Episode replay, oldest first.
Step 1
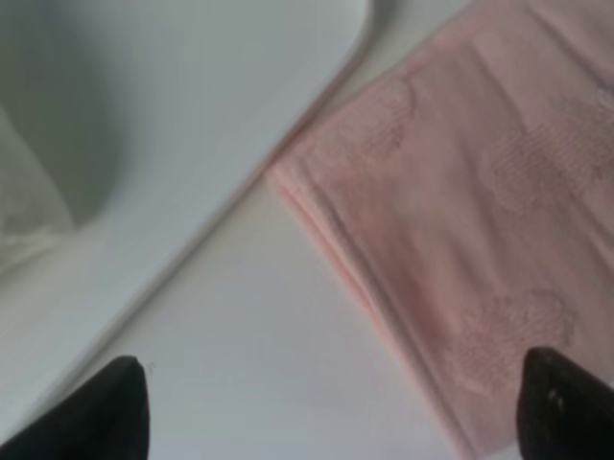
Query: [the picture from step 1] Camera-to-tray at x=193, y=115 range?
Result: 9.1 inches
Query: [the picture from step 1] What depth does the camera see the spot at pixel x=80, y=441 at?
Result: 3.6 inches
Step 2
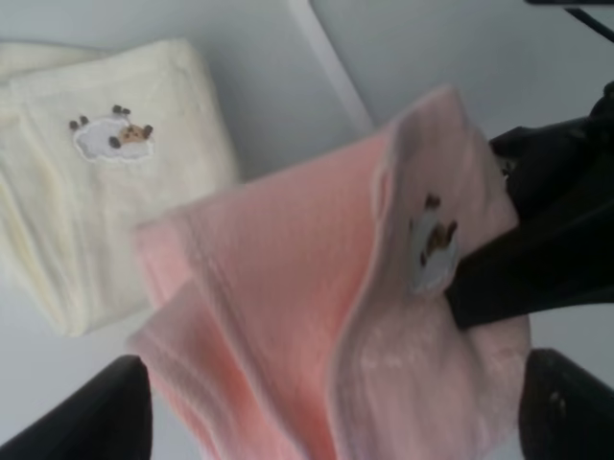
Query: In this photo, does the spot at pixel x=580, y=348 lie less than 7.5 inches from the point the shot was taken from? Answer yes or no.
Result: no
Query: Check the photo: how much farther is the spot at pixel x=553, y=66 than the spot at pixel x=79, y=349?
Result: 6.4 inches
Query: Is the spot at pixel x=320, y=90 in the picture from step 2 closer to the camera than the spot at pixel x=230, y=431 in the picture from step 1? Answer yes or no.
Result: no
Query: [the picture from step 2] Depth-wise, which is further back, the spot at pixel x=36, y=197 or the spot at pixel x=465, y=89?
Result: the spot at pixel x=465, y=89
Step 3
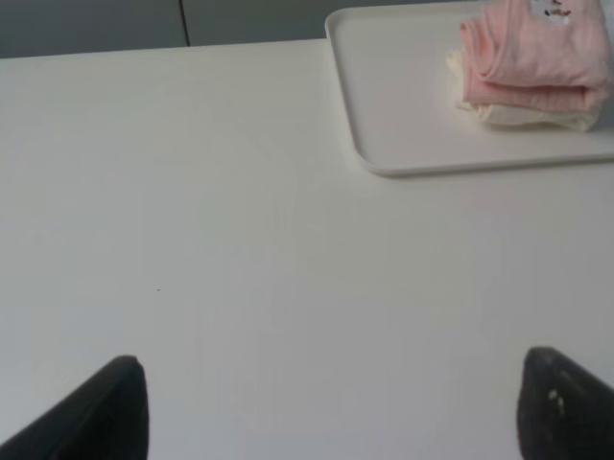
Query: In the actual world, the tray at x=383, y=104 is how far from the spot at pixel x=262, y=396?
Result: 12.9 inches
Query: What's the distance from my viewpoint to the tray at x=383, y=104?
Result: 23.3 inches
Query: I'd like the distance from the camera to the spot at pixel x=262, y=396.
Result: 15.7 inches
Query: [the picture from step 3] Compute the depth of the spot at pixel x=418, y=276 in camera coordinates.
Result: 18.2 inches
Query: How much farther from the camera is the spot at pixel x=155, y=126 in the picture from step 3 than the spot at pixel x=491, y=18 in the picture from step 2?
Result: 5.0 inches
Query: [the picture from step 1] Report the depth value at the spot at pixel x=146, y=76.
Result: 9.4 inches
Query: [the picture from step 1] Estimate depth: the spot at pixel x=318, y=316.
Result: 8.3 inches
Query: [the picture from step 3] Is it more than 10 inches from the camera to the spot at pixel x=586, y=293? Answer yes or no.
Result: yes
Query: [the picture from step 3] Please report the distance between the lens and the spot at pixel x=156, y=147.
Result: 21.9 inches
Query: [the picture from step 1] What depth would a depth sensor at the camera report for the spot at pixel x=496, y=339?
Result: 7.7 inches
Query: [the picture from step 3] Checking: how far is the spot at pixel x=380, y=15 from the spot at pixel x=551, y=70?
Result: 9.8 inches
